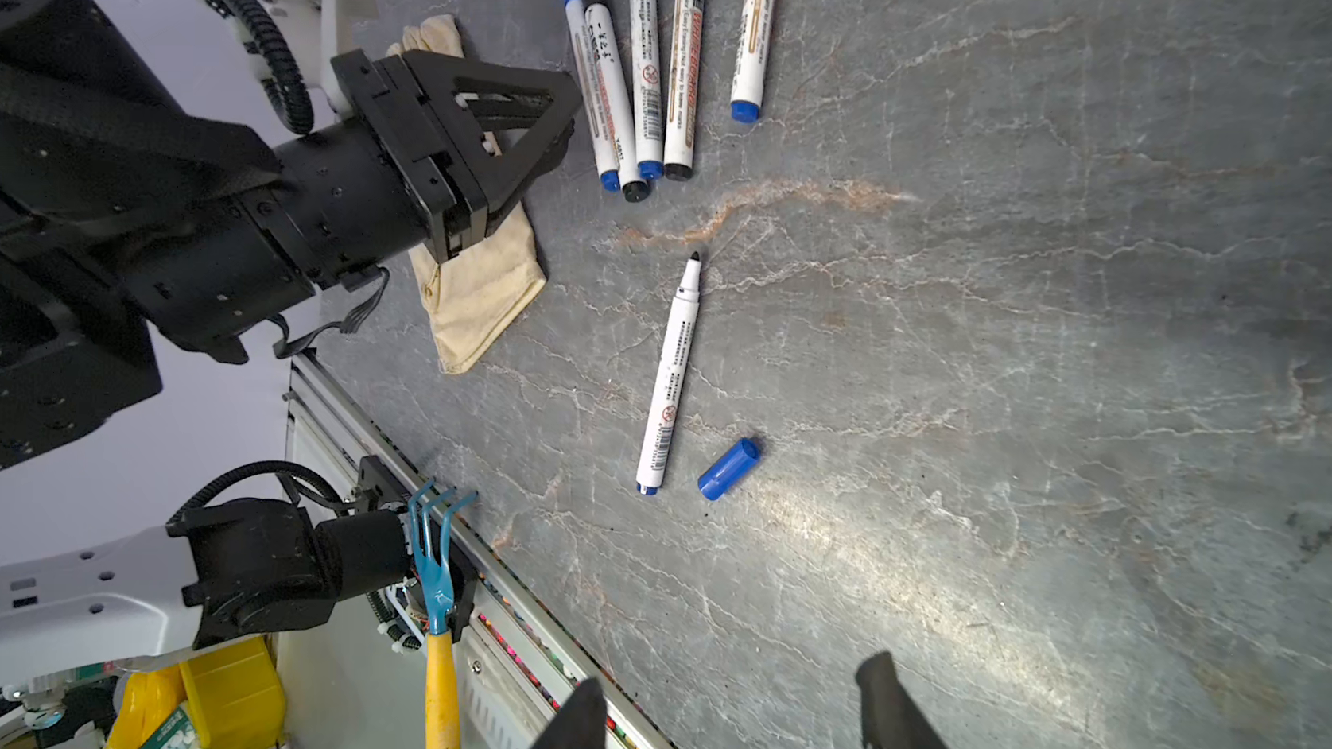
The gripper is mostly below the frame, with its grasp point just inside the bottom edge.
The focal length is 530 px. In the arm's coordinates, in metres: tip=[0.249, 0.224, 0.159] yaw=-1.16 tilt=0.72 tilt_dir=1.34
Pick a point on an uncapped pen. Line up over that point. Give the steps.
Uncapped pen: at (670, 374)
Spot straight below the gripper: (940, 518)
Offset right in the picture ≈ -0.131 m
Offset up in the picture ≈ 0.054 m
Picture right, in the arm's axes = (cos(yaw), sin(yaw)) = (cos(-1.16), sin(-1.16)) = (0.399, -0.917)
Picture up, in the arm's axes = (-sin(yaw), cos(yaw)) = (0.917, 0.399)
Move = offset right × picture right + offset up × picture up = -0.131 × (0.399, -0.917) + 0.054 × (0.917, 0.399) = (-0.003, 0.142) m
Goal = tip + move = (0.249, 0.224) + (-0.003, 0.142) = (0.246, 0.366) m
Distance to move = √((-0.003)² + 0.142²) = 0.142 m
Lined up already (within 0.02 m)? 0.142 ≥ 0.02, so no
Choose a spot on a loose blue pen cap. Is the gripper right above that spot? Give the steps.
Loose blue pen cap: at (728, 469)
Spot straight below the gripper: (940, 518)
Offset right in the picture ≈ -0.096 m
Offset up in the picture ≈ 0.011 m
Picture right, in the arm's axes = (cos(yaw), sin(yaw)) = (cos(-1.16), sin(-1.16)) = (0.399, -0.917)
Picture up, in the arm's axes = (-sin(yaw), cos(yaw)) = (0.917, 0.399)
Move = offset right × picture right + offset up × picture up = -0.096 × (0.399, -0.917) + 0.011 × (0.917, 0.399) = (-0.028, 0.092) m
Goal = tip + move = (0.249, 0.224) + (-0.028, 0.092) = (0.221, 0.316) m
Distance to move = √((-0.028)² + 0.092²) = 0.096 m
Lined up (within 0.02 m)? 0.096 ≥ 0.02, so no
